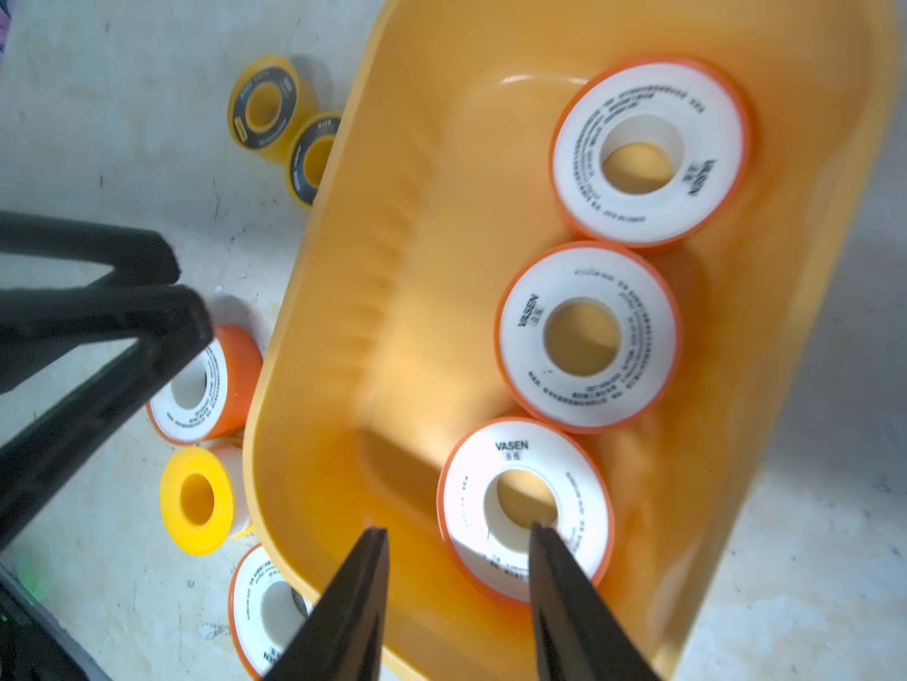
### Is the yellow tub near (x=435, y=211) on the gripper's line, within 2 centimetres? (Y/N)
N

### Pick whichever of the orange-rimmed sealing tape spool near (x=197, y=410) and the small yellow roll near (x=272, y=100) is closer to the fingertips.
The orange-rimmed sealing tape spool

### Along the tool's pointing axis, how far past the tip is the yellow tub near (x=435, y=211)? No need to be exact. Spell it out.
Fourteen centimetres

